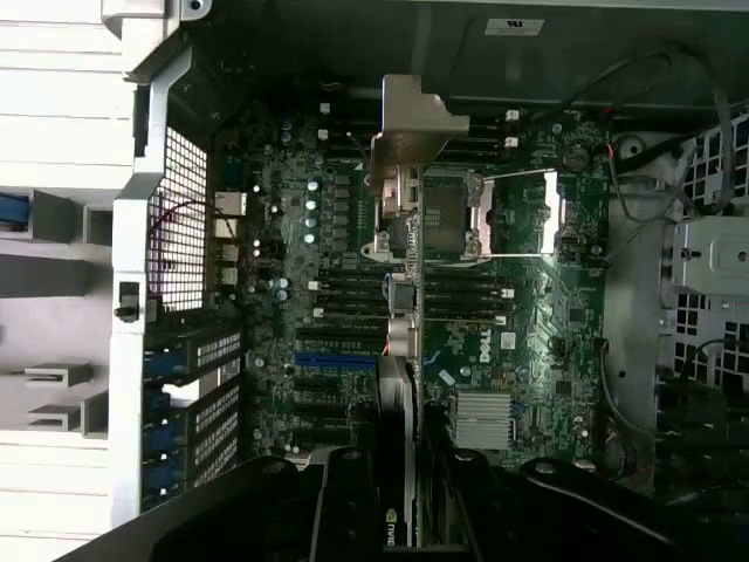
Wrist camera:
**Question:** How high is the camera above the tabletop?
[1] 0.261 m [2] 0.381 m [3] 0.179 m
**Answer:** [2]

